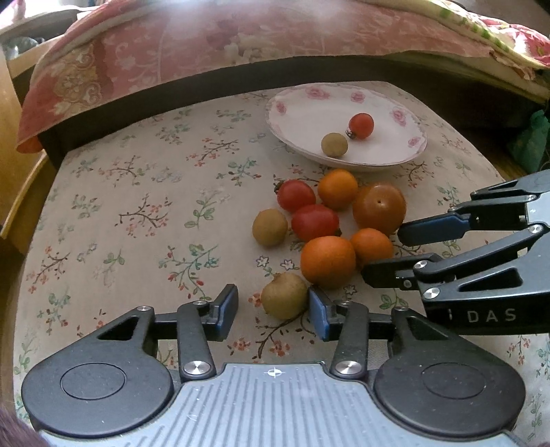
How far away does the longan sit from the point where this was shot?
About 14.7 cm
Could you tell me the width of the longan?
About 2.7 cm
